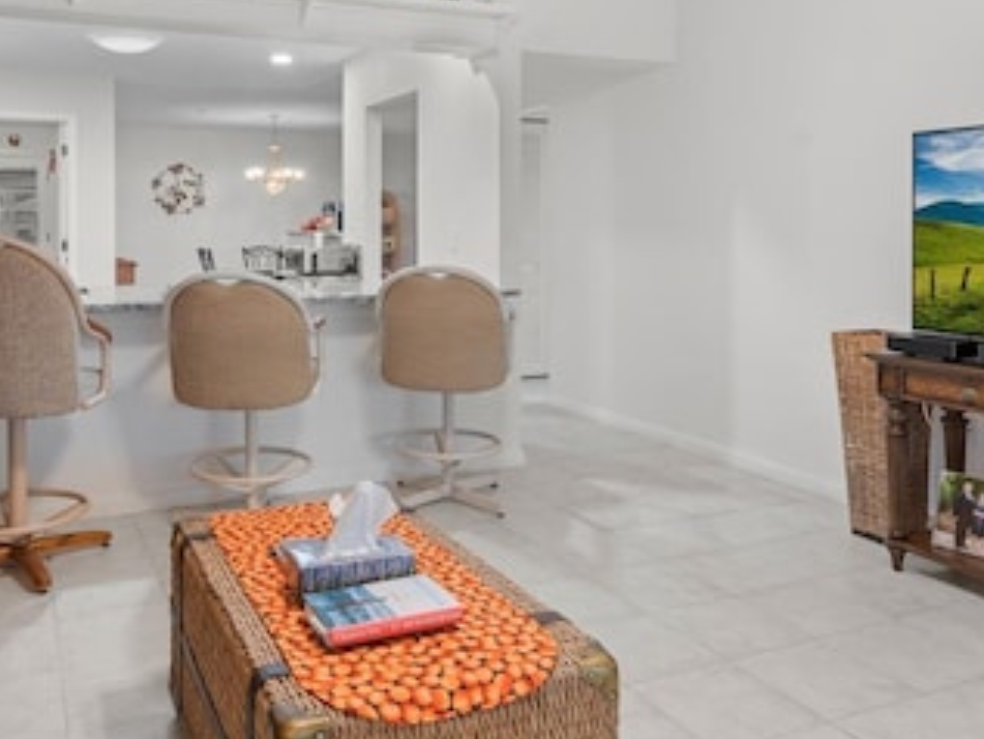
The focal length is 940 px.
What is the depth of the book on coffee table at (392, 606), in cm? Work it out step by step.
Edge pixels: (306, 625), (458, 598)
True size ≈ 25.4 cm
Size in pixels = √((458 - 306)² + (625 - 598)²) = 154 px
Distance from the camera = focal length × true size / size in pixels = 940 × 25.4 / 154 = 155.0 cm
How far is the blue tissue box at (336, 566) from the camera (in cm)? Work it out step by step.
Edge pixels: (279, 566), (417, 562)
True size ≈ 25.3 cm
Size in pixels = √((417 - 279)² + (566 - 562)²) = 138 px
Distance from the camera = focal length × true size / size in pixels = 940 × 25.3 / 138 = 172.3 cm
